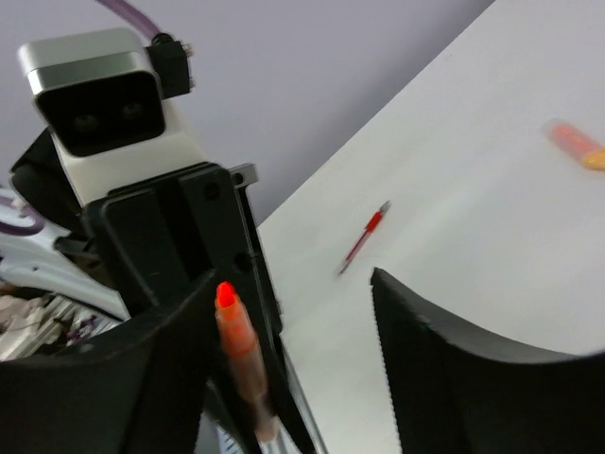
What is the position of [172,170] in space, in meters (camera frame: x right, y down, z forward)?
(-0.058, -0.026, 0.167)

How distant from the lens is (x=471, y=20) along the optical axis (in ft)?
2.40

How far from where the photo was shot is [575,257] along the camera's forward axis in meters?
0.33

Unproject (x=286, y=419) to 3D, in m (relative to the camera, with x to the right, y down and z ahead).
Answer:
(-0.005, 0.069, 0.132)

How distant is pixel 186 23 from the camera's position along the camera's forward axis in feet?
1.90

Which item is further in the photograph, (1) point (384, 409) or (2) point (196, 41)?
(2) point (196, 41)

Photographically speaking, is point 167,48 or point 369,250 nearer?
point 167,48

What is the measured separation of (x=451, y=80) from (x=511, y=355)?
635mm

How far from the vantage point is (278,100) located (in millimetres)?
684

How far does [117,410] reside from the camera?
0.216 ft

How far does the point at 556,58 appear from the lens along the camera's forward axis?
490 mm

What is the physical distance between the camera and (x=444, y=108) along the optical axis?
1.889ft

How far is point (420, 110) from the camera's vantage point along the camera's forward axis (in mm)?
613

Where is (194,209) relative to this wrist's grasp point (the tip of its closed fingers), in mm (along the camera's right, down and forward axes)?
(-41, -28, 2)

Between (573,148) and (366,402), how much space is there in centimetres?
34.7

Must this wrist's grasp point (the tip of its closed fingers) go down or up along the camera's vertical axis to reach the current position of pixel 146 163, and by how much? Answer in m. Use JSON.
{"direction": "up", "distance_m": 0.049}

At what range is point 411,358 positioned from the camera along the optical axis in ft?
0.33

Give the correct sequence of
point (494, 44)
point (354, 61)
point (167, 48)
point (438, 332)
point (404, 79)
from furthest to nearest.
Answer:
point (404, 79) → point (354, 61) → point (494, 44) → point (167, 48) → point (438, 332)

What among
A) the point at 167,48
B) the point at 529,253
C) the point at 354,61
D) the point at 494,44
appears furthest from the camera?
the point at 354,61

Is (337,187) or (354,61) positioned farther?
(354,61)

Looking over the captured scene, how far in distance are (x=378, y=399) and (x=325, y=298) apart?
6.20 inches

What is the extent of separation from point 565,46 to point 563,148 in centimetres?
19.2

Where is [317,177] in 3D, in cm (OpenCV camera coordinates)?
(3.1, -9.5, 69.7)

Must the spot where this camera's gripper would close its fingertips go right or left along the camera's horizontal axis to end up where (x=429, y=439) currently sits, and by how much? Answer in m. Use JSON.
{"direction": "right", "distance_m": 0.033}

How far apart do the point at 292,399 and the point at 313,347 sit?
1.096 feet

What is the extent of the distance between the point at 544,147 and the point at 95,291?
0.53 meters

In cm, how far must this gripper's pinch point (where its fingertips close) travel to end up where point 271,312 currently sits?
3.6
